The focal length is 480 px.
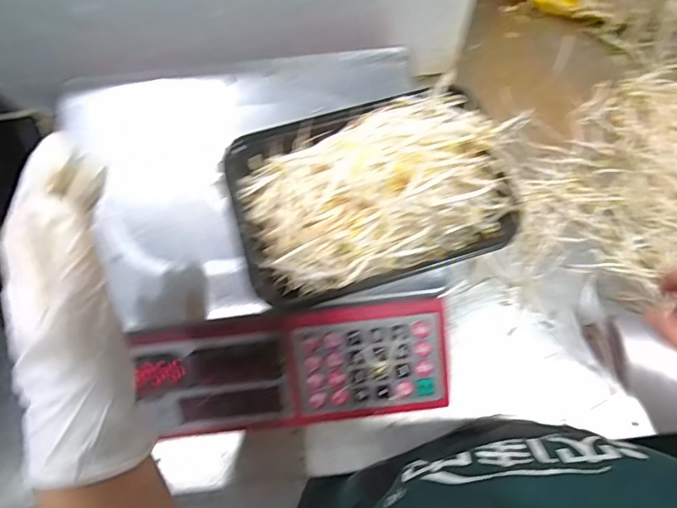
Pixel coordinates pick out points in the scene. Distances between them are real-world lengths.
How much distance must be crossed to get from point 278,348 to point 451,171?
0.662 feet

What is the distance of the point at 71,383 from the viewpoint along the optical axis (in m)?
0.242

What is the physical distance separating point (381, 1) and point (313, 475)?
42.0 cm

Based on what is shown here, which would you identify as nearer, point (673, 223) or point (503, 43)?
point (673, 223)

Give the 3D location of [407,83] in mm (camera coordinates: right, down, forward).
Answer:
(59, -143, 401)

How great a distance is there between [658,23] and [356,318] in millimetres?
453

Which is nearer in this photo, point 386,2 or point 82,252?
point 82,252

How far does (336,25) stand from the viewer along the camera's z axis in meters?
0.440

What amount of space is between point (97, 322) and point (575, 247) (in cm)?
42.2

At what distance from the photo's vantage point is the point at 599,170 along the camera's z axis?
1.560 feet

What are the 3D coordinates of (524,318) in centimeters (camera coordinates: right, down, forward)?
(17.8, 6.2, 44.6)

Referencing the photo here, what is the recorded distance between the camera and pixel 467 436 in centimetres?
41.0

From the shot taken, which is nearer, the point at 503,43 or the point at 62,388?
the point at 62,388

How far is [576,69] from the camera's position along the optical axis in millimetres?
520

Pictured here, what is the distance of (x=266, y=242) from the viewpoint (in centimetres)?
31.2

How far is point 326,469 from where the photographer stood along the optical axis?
16.80 inches

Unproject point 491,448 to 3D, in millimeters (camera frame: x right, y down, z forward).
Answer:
(97, 123, 297)

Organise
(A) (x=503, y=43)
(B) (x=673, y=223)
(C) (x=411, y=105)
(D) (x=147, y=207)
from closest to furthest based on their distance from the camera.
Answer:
1. (C) (x=411, y=105)
2. (D) (x=147, y=207)
3. (B) (x=673, y=223)
4. (A) (x=503, y=43)

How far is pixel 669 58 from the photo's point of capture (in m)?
0.508

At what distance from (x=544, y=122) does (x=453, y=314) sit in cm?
22.9

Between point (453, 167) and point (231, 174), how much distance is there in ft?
0.470

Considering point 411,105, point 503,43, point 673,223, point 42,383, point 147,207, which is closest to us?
point 42,383

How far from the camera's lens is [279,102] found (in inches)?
16.14
